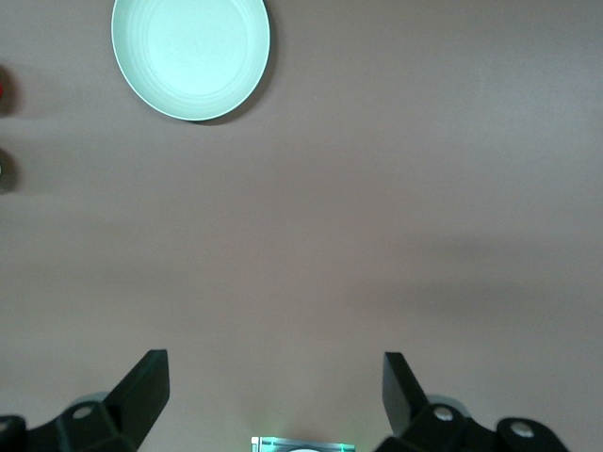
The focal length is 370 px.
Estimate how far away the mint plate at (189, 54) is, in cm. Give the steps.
Real span ≈ 21.8 cm
Opposite edges: (117, 60), (268, 60)
Span in the image = 268 - 117 = 151 px
Depth = focal length · real span / span in the image = 370 · 21.8 / 151 = 53.4 cm
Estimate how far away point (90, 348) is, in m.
0.648
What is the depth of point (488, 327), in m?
0.599
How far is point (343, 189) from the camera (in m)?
0.568
